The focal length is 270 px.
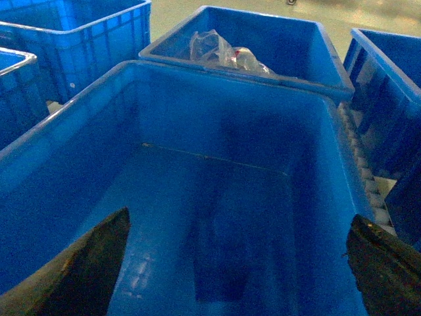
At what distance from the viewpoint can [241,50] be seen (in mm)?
741

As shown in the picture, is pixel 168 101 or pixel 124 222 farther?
pixel 168 101

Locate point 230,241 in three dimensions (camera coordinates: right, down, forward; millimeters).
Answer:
(20, 107, 370)

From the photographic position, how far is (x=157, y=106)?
17.95 inches

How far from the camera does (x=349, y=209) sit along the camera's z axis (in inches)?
9.09

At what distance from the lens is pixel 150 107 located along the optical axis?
0.46 metres

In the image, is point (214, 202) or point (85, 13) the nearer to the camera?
point (214, 202)

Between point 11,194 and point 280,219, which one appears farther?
point 280,219

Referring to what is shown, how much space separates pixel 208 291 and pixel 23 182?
0.743ft

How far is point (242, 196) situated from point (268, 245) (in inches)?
3.79

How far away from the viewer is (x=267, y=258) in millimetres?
352

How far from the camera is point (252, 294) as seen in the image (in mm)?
315

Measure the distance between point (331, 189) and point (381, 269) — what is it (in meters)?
0.21

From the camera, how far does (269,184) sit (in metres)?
0.46

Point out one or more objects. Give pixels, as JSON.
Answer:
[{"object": "large blue bin", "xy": [85, 165]}, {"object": "clear plastic bag", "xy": [221, 52]}]

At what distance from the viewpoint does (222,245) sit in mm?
364

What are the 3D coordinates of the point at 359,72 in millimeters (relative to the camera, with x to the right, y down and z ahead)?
(357, -231, 661)

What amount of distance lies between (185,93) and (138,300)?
0.30m
